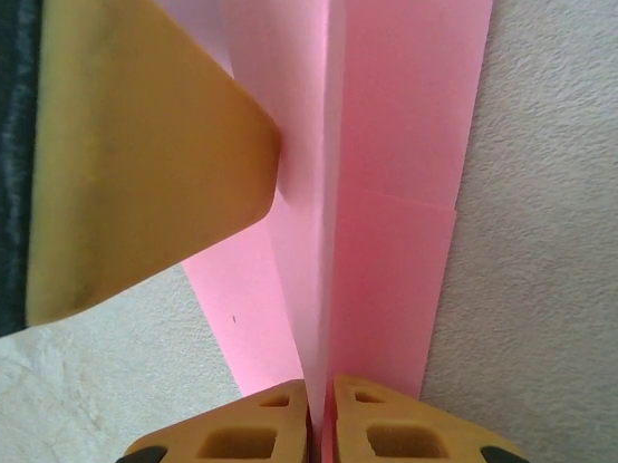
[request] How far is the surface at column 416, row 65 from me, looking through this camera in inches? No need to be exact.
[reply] 3
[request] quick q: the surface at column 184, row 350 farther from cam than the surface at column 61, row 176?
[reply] yes
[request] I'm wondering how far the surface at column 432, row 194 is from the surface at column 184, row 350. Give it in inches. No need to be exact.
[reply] 3
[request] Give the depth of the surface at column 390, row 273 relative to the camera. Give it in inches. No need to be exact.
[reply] 3
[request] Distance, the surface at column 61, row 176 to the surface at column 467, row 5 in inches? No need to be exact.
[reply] 3
